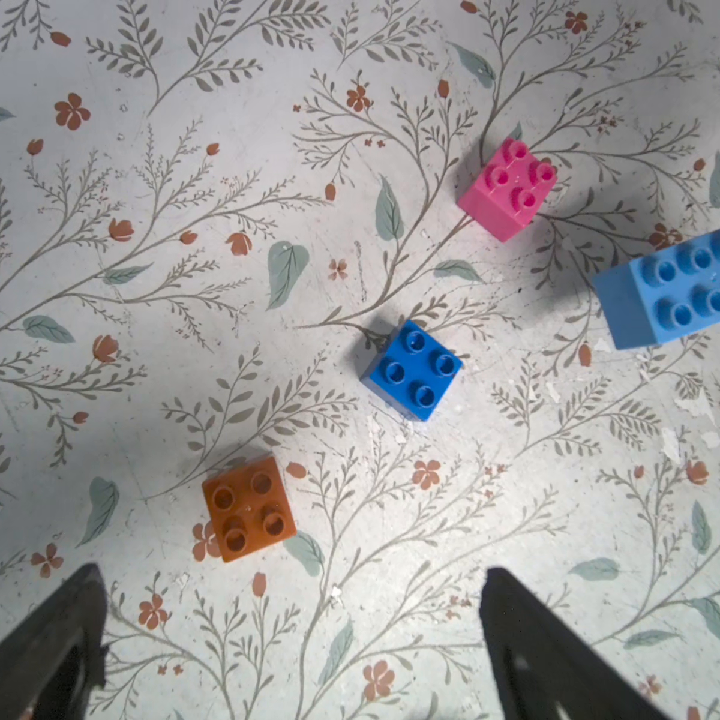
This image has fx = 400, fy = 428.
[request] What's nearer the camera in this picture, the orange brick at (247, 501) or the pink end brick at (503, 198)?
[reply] the orange brick
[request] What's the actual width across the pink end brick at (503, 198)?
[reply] ~31 mm
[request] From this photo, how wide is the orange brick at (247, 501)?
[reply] ~31 mm
